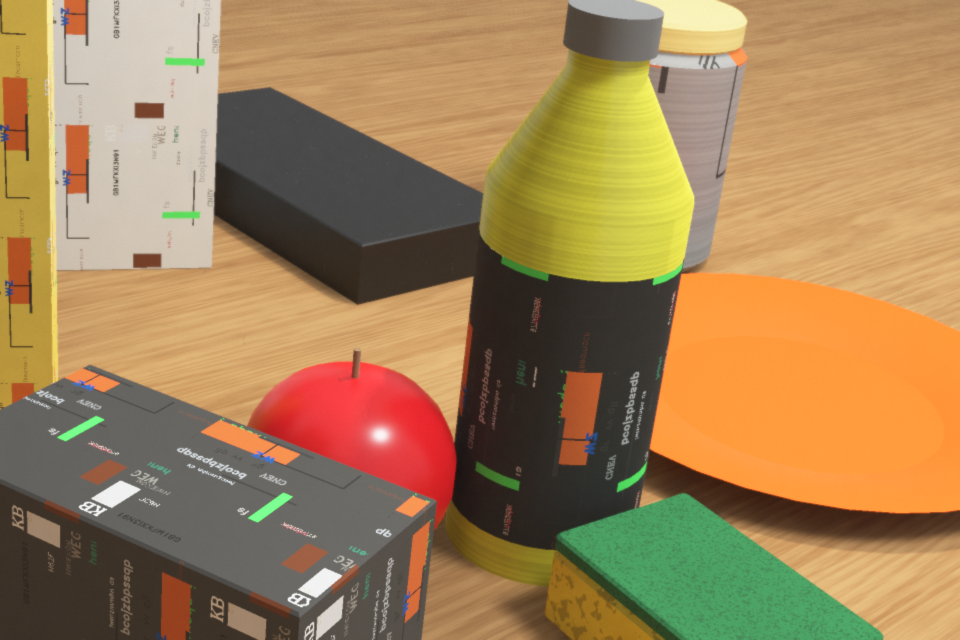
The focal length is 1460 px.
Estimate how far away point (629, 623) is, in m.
0.450
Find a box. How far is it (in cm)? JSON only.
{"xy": [339, 199], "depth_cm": 73.2}
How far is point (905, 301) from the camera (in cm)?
77.5
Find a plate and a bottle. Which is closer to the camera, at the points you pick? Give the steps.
Plate: pixel (812, 394), depth ~ 65.3 cm
Bottle: pixel (570, 302), depth ~ 45.9 cm
Depths: 45.9 < 65.3
Answer: bottle
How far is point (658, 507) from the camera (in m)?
0.495
